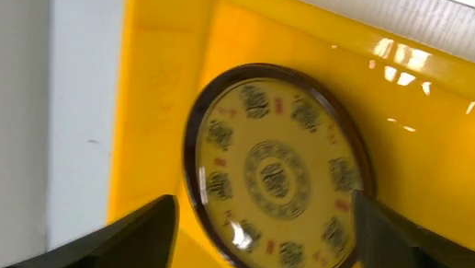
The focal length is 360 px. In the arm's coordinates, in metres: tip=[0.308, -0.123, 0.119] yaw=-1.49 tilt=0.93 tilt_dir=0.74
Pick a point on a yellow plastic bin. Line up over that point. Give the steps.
Yellow plastic bin: pixel (469, 144)
Where the gripper would land: (351, 168)
Error right in the picture: about 0.054 m
Error up in the picture: about 0.016 m
Picture right, in the arm's axes = (cos(yaw), sin(yaw)) = (cos(-1.49), sin(-1.49)) = (0.081, -0.997)
Picture up, in the arm's axes = (-sin(yaw), cos(yaw)) = (0.997, 0.081)
Move = error right * picture right + error up * picture up = 0.054 * (0.081, -0.997) + 0.016 * (0.997, 0.081) = (0.020, -0.053) m
Target = tip + move = (0.308, -0.123) + (0.020, -0.053) = (0.328, -0.176) m
Distance to move = sqrt(0.020^2 + (-0.053)^2) = 0.057 m
Lined up to begin with (within 0.02 m)? 0.057 >= 0.02, so no
